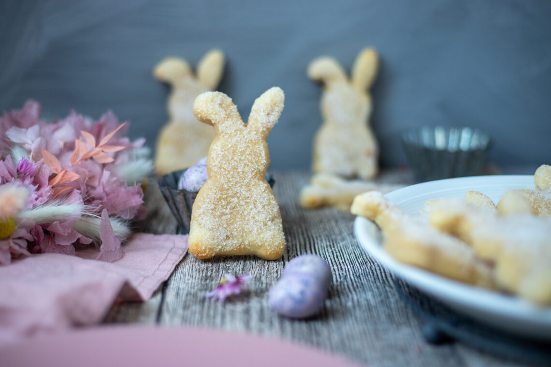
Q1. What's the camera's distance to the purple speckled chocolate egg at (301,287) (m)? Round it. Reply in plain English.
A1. The purple speckled chocolate egg at (301,287) has a depth from the camera of 0.23 m.

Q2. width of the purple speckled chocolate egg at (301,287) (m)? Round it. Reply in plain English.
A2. The physical width of the purple speckled chocolate egg at (301,287) comes out to 0.02 m.

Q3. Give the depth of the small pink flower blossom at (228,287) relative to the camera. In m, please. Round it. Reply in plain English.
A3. The camera sees the small pink flower blossom at (228,287) at a depth of 0.25 m.

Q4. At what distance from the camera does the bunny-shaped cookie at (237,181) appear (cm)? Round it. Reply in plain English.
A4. The z-distance from the camera to the bunny-shaped cookie at (237,181) is 27 cm.

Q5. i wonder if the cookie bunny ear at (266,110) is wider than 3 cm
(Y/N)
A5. N

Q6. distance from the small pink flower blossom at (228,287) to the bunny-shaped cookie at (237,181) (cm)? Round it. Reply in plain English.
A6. The vector from the small pink flower blossom at (228,287) to the bunny-shaped cookie at (237,181) has a length of 5 cm.

